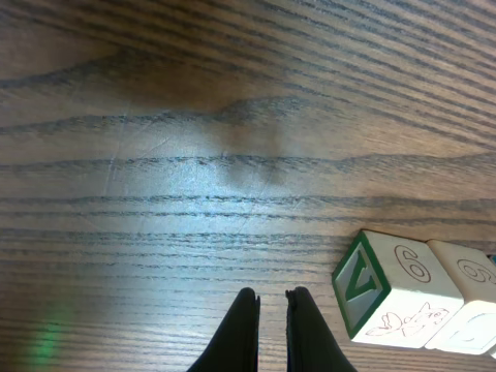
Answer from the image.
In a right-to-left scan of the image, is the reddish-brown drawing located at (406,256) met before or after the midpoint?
Before
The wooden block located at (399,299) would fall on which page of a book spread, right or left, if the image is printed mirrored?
Left
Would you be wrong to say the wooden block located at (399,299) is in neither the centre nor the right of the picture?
Yes
